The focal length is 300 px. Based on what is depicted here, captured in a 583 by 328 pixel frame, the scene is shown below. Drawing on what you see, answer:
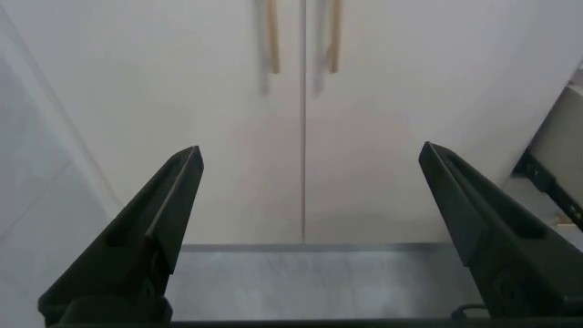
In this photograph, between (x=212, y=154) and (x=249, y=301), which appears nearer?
(x=212, y=154)

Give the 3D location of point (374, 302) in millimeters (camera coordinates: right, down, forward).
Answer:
(215, 332, 729)

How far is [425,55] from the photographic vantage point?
40.6cm

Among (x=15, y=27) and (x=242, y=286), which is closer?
(x=15, y=27)

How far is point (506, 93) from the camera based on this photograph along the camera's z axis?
44.8cm

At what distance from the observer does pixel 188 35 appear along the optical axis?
15.18 inches

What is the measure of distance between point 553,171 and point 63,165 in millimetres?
849

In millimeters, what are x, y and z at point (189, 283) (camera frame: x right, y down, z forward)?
(-261, 302, 770)

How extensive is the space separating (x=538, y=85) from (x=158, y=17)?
554 millimetres

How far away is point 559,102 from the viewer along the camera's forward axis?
46.9 cm

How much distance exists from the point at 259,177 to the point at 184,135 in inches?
6.18

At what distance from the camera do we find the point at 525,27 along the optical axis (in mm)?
381

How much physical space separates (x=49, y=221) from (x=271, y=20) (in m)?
0.487

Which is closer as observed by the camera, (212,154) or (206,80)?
(206,80)

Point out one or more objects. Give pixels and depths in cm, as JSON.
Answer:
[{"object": "cabinet doors", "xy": [392, 137], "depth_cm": 50.4}]

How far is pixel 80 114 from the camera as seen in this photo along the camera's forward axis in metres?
0.468

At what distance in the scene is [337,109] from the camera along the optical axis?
18.37 inches

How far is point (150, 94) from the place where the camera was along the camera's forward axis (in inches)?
17.54
